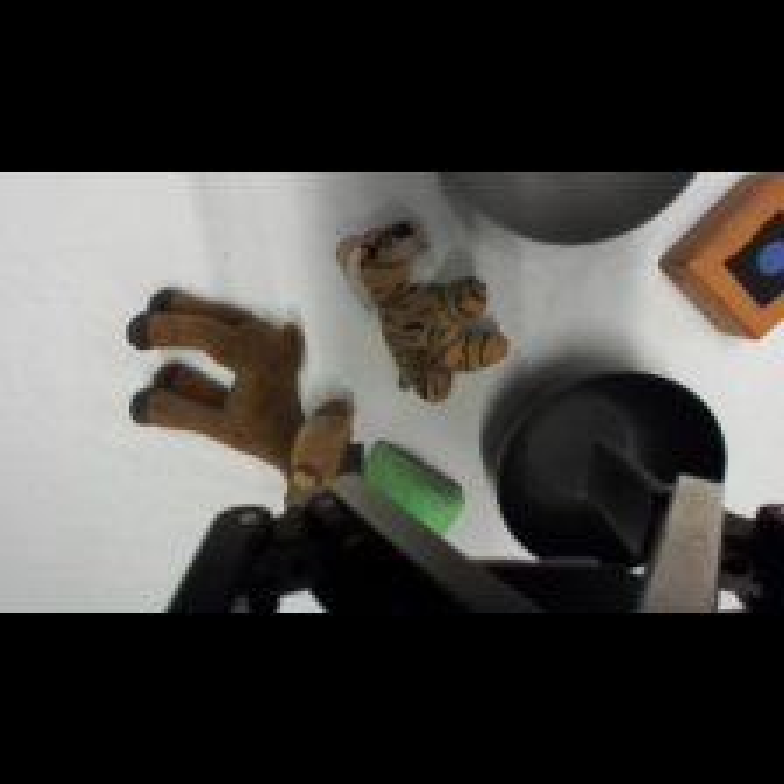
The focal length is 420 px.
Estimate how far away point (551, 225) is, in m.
0.307
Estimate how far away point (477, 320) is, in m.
0.361
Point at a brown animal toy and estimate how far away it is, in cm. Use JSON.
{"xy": [264, 390], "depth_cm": 32.8}
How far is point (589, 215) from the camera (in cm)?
31.0
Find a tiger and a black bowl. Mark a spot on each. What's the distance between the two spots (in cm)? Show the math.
Tiger: pixel (425, 316), depth ≈ 27.3 cm
Black bowl: pixel (561, 449), depth ≈ 39.1 cm
Difference in the image plane ≈ 16.8 cm
Depth difference = 39.1 - 27.3 = 11.8 cm
Distance = √(difference in the image plane² + depth difference²) = √(16.8² + 11.8²) = 20.5 cm
